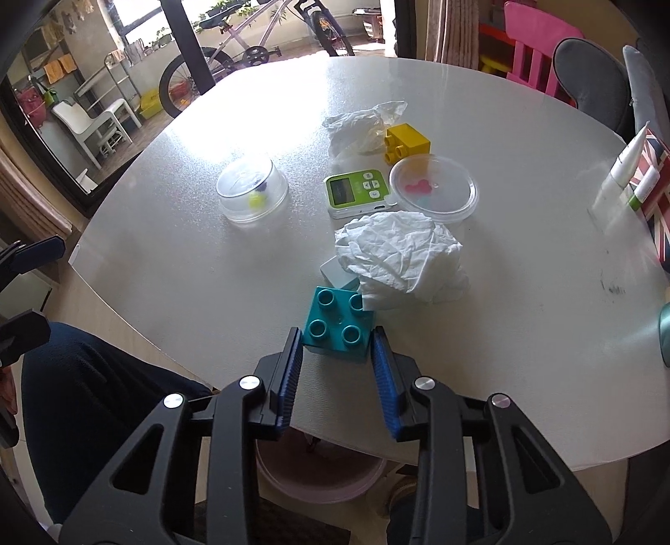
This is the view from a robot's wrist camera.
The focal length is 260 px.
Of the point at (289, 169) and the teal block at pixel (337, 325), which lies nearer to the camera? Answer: the teal block at pixel (337, 325)
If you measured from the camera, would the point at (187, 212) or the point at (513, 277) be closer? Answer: the point at (513, 277)
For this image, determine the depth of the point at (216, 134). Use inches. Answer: approx. 10.9 in
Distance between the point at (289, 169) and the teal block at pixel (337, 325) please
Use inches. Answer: approx. 6.0 in
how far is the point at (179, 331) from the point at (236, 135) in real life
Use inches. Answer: approx. 9.1 in
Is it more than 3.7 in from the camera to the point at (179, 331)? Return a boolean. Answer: true
